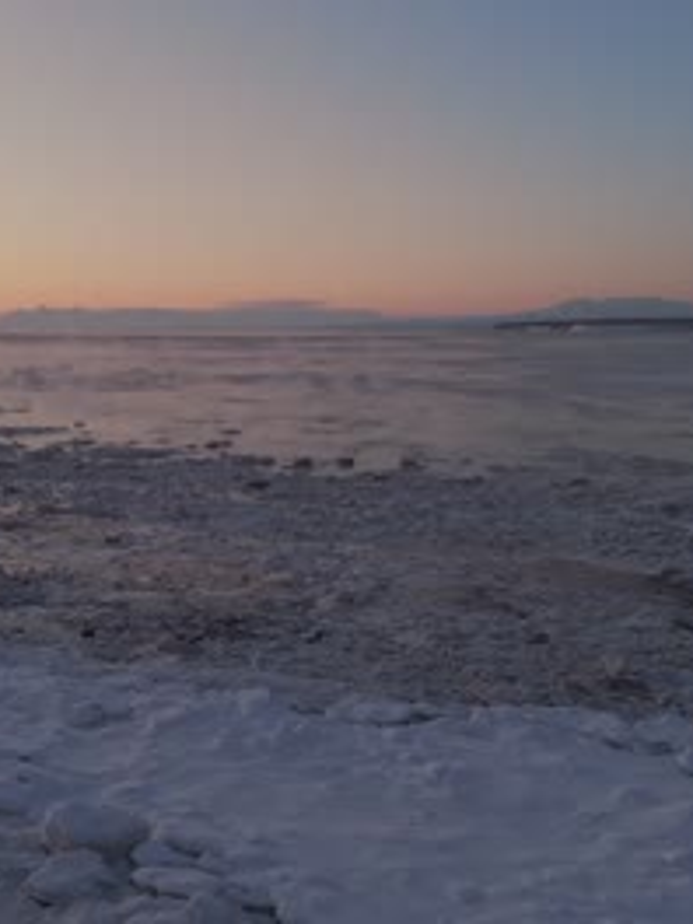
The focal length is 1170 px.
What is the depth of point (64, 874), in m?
4.566
